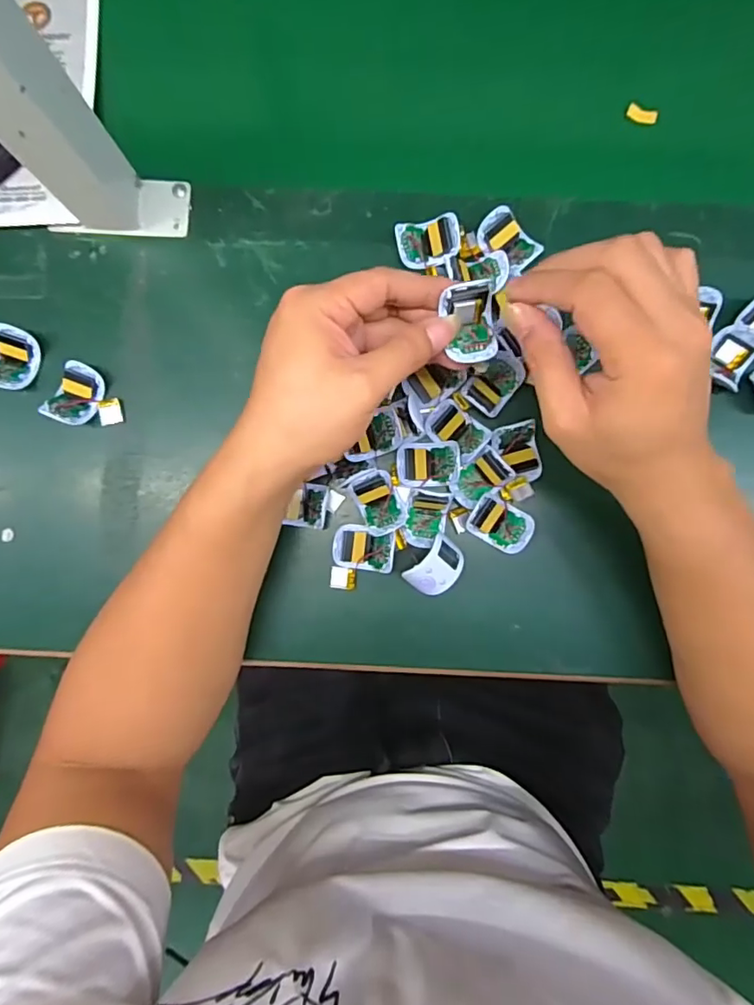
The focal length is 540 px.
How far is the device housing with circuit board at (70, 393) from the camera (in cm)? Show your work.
Edge pixels: (93, 367), (60, 423)
Real span ≈ 4.4 cm
Apparent span = √((93 - 60)² + (423 - 367)²) = 65 px
Depth = focal length · real span / apparent span = 540 · 4.4 / 65 = 36.6 cm
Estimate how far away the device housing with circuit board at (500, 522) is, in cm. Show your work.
Edge pixels: (476, 505), (529, 543)
Real span ≈ 4.4 cm
Apparent span = √((529 - 476)² + (543 - 505)²) = 65 px
Depth = focal length · real span / apparent span = 540 · 4.4 / 65 = 36.6 cm
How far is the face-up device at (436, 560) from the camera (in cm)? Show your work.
Edge pixels: (458, 547), (417, 591)
Real span ≈ 4.1 cm
Apparent span = √((458 - 417)² + (591 - 547)²) = 60 px
Depth = focal length · real span / apparent span = 540 · 4.1 / 60 = 36.9 cm
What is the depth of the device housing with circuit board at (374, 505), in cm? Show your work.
Edge pixels: (365, 470), (393, 531)
Real span ≈ 4.5 cm
Apparent span = √((393 - 365)² + (531 - 470)²) = 67 px
Depth = focal length · real span / apparent span = 540 · 4.5 / 67 = 36.3 cm
